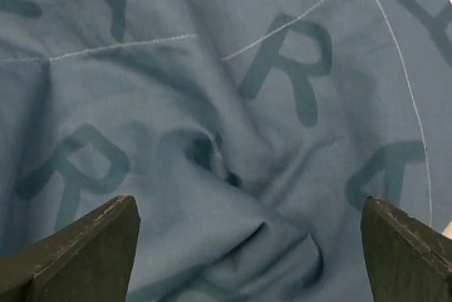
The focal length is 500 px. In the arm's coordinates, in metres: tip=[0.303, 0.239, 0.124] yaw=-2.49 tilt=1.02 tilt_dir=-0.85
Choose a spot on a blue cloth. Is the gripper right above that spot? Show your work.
Blue cloth: pixel (283, 88)
Where the gripper would land: (270, 210)
Gap right in the image: about 0.006 m
Gap up in the image: about 0.067 m
Image right, in the arm's axes = (cos(yaw), sin(yaw)) = (cos(-2.49), sin(-2.49)) = (-0.795, -0.606)
Image up, in the arm's axes = (-sin(yaw), cos(yaw)) = (0.606, -0.795)
Move = gap right * image right + gap up * image up = 0.006 * (-0.795, -0.606) + 0.067 * (0.606, -0.795) = (0.036, -0.057) m
Target = tip + move = (0.303, 0.239) + (0.036, -0.057) = (0.339, 0.182) m
Distance to move = sqrt(0.036^2 + (-0.057)^2) = 0.067 m
Lined up (within 0.02 m)? 0.067 >= 0.02, so no
